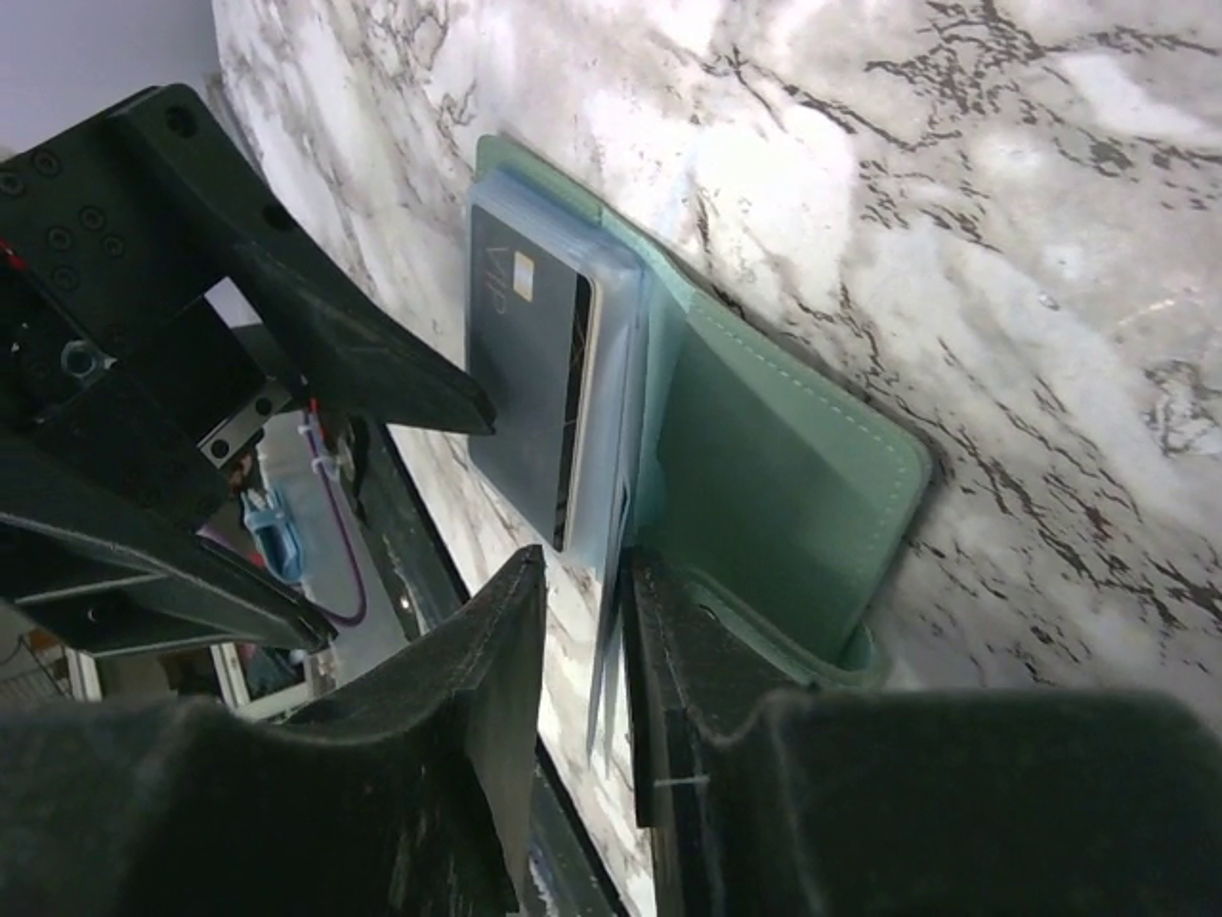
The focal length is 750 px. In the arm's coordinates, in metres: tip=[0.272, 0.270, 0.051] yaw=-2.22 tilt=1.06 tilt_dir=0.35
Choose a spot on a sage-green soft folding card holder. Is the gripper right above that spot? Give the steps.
Sage-green soft folding card holder: at (778, 488)
Going straight down, the gripper lands at: (709, 521)
Error right in the image ≈ 0.020 m
Error up in the image ≈ 0.015 m
Image right, in the arm's axes = (cos(yaw), sin(yaw)) = (cos(-2.22), sin(-2.22)) = (-0.605, -0.797)
Image up, in the arm's axes = (-sin(yaw), cos(yaw)) = (0.797, -0.605)
Move = error right · image right + error up · image up = 0.020 · (-0.605, -0.797) + 0.015 · (0.797, -0.605) = (0.000, -0.025) m
Target = tip + move = (0.272, 0.270) + (0.000, -0.025) = (0.272, 0.245) m
Distance to move = √(0.000² + (-0.025)²) = 0.025 m
Lined up (within 0.02 m)? 0.025 ≥ 0.02, so no
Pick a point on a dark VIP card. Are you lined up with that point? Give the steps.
Dark VIP card: at (527, 310)
Going straight down, the gripper lands at: (709, 521)
Error right in the image ≈ -0.059 m
Error up in the image ≈ 0.039 m
Image right, in the arm's axes = (cos(yaw), sin(yaw)) = (cos(-2.22), sin(-2.22)) = (-0.605, -0.797)
Image up, in the arm's axes = (-sin(yaw), cos(yaw)) = (0.797, -0.605)
Move = error right · image right + error up · image up = -0.059 · (-0.605, -0.797) + 0.039 · (0.797, -0.605) = (0.067, 0.023) m
Target = tip + move = (0.272, 0.270) + (0.067, 0.023) = (0.339, 0.293) m
Distance to move = √(0.067² + 0.023²) = 0.071 m
Lined up (within 0.02 m)? 0.071 ≥ 0.02, so no
